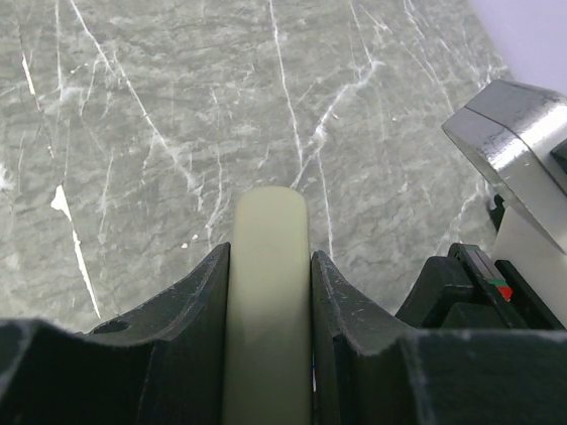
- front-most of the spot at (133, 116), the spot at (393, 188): The spot at (133, 116).
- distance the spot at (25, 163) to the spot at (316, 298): 258 mm.
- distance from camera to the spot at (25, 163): 278 mm.
